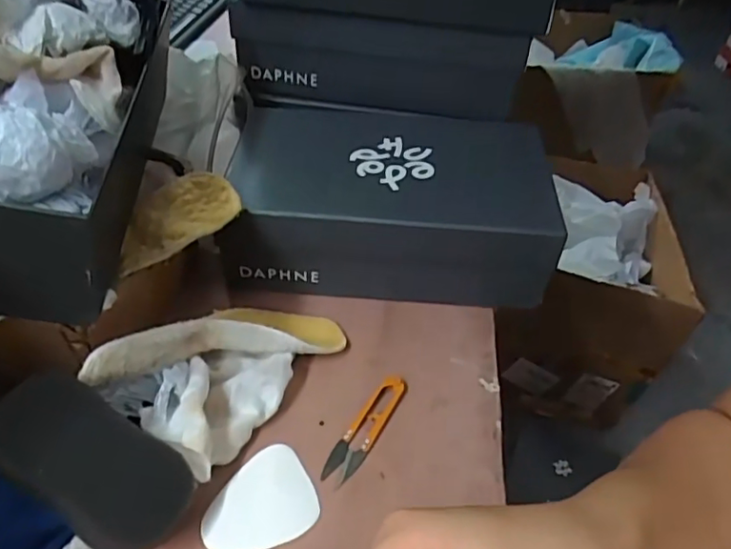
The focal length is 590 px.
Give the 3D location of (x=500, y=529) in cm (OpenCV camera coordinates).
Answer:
(4.7, 8.8, 19.9)

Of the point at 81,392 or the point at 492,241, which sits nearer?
the point at 81,392

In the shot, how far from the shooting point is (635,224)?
4.127 ft

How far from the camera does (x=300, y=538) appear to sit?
386 mm

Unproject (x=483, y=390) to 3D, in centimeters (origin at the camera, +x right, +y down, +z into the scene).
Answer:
(9.8, 9.6, 48.4)

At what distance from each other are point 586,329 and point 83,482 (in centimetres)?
91.8

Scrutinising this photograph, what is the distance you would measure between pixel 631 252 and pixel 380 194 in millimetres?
937

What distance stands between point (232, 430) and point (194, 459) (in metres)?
0.041

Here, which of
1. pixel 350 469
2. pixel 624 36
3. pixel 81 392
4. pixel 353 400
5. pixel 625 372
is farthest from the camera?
pixel 624 36

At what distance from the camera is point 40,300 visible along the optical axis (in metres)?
0.359

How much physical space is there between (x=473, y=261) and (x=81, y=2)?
0.354 meters

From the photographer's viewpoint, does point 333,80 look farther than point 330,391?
Yes

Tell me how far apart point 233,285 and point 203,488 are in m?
0.204

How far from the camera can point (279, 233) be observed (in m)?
0.502

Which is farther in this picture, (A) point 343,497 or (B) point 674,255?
(B) point 674,255

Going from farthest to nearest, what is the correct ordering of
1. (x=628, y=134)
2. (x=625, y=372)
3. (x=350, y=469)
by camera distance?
(x=628, y=134), (x=625, y=372), (x=350, y=469)

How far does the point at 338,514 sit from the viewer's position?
1.312ft

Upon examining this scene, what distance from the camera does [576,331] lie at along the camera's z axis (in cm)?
107.4

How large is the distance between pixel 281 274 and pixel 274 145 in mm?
133

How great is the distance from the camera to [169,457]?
38.1cm

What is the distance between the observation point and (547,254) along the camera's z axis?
50.1 cm

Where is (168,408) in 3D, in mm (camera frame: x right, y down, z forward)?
(-143, 97, 424)

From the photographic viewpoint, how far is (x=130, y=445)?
369 millimetres
